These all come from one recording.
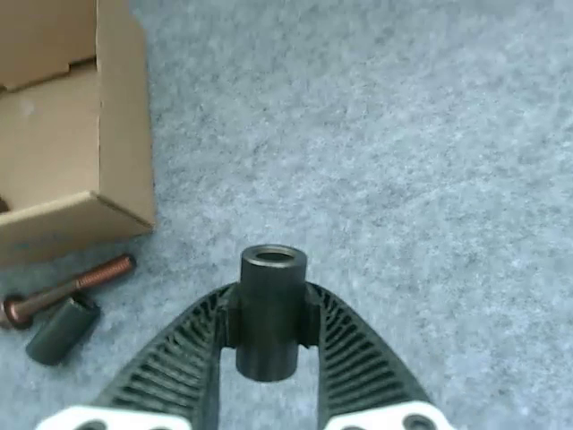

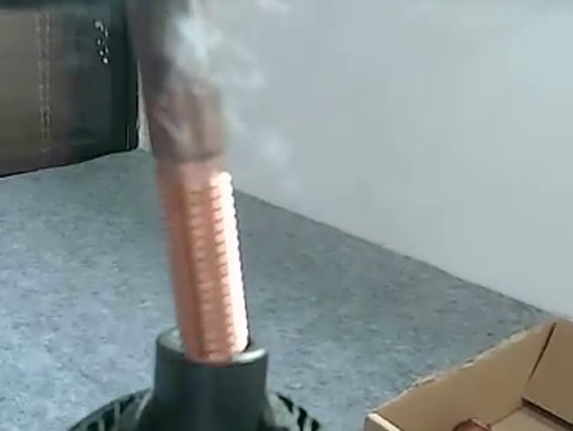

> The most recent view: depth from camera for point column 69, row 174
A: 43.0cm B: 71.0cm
B
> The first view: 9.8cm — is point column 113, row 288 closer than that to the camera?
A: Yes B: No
B
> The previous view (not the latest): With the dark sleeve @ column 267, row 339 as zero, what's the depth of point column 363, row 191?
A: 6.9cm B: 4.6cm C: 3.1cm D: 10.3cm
D
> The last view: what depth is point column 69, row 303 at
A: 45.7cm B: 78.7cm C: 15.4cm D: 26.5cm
A
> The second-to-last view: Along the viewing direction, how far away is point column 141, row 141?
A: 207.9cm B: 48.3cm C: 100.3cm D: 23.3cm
D
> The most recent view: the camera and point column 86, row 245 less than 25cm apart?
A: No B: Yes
A
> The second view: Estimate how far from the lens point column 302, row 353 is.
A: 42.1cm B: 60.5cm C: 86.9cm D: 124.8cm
A
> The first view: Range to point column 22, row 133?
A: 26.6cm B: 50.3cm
A
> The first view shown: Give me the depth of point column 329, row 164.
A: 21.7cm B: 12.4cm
A
